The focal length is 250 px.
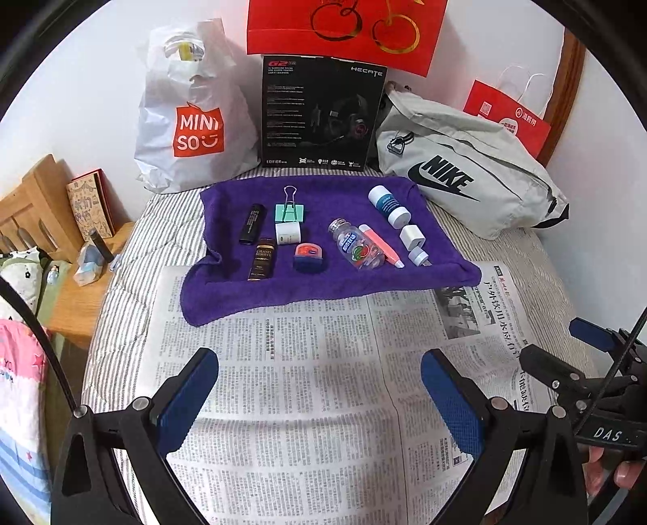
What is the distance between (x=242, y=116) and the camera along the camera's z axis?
0.329 m

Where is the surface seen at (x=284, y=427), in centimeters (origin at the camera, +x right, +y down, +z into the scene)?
(-3.3, 13.5, 19.9)

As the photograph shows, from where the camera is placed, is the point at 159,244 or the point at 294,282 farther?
the point at 159,244

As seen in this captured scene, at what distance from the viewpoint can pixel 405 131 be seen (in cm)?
39.8

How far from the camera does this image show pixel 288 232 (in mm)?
314

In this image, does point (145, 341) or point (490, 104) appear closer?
point (145, 341)

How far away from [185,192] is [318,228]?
0.270 meters

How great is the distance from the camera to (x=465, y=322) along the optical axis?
0.293 metres

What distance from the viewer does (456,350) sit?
0.269m

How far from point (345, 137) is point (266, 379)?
1.395ft

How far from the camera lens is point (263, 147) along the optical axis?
0.416 metres

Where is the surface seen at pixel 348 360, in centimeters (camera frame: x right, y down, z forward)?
(3.1, 8.5, 25.5)

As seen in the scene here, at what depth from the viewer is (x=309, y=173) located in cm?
45.8

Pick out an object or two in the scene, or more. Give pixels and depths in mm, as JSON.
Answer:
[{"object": "newspaper", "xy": [323, 363], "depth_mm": 251}, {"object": "purple towel", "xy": [227, 291], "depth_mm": 251}]

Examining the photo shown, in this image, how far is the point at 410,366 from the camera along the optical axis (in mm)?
254

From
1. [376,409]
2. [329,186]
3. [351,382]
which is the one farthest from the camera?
[329,186]

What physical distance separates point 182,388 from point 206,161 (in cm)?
38.9

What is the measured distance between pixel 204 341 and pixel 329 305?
151 mm
